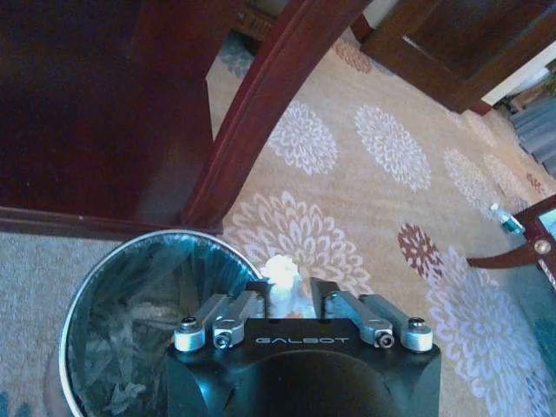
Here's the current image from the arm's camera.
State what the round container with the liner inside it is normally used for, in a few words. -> Holding trash
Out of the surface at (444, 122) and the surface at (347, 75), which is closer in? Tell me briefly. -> The surface at (347, 75).
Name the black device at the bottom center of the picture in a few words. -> A robot gripper
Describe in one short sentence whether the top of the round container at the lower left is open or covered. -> The top of the container is open.
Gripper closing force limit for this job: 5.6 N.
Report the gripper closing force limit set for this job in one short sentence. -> The gripper closing force limit is 5.6 N.
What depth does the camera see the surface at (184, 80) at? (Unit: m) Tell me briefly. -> Its depth is about 0.81 metres.
